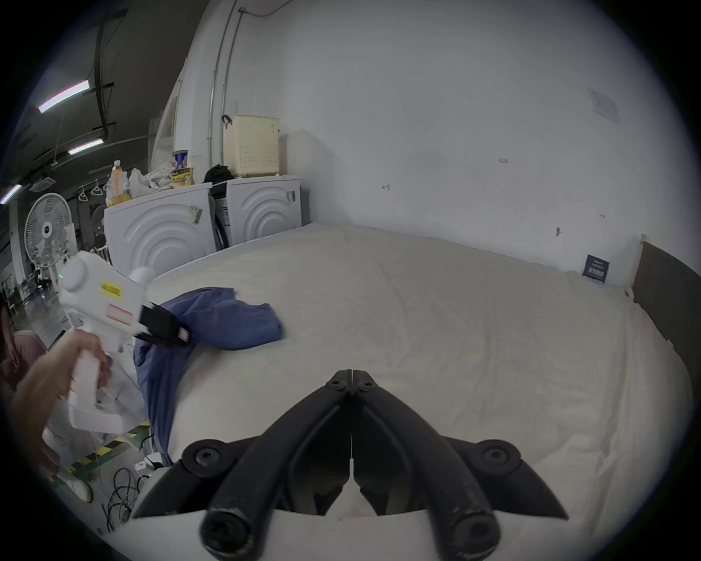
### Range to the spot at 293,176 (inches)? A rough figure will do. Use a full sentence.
In this image, the depth of the spot at 293,176 is roughly 50 in.

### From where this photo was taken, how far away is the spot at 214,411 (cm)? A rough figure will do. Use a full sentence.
In this image, the depth of the spot at 214,411 is roughly 20 cm.

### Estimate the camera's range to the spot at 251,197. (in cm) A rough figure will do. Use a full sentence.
From where the picture was taken, the spot at 251,197 is about 104 cm away.

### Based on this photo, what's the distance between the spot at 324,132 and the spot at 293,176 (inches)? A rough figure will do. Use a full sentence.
The spot at 293,176 lies at a distance from the spot at 324,132 of about 15 in.

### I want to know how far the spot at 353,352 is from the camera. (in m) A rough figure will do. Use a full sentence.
Looking through the camera, the spot at 353,352 is about 0.31 m away.

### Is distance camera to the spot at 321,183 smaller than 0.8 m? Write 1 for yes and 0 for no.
0

